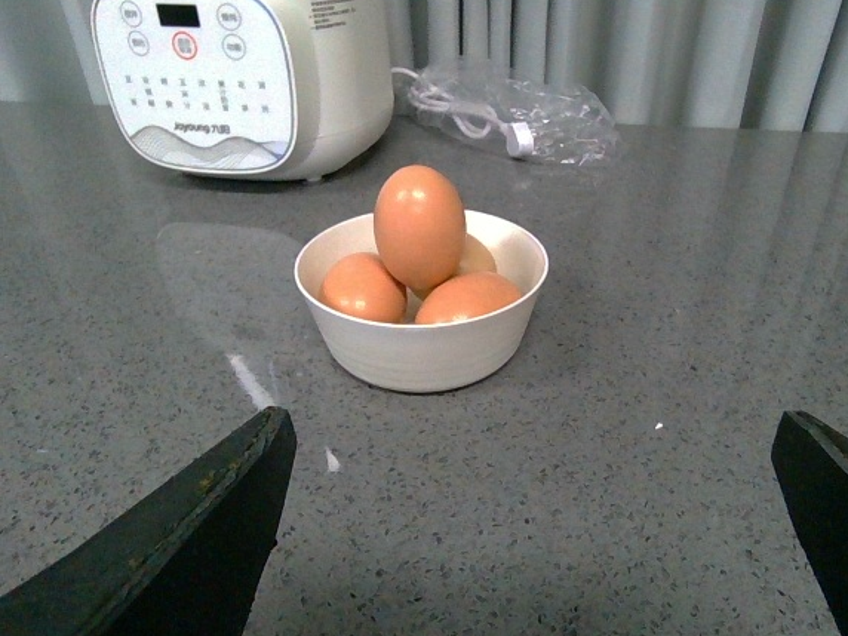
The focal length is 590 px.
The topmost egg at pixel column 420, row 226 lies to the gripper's left.
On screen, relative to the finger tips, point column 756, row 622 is lower.
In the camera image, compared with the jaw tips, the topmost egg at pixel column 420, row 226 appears higher.
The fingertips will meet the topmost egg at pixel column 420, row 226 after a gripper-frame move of 3.3 cm to the left, 3.5 cm down and 16.6 cm forward.
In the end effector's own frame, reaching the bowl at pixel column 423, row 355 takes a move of 3.0 cm to the left, 7.6 cm down and 12.5 cm forward.
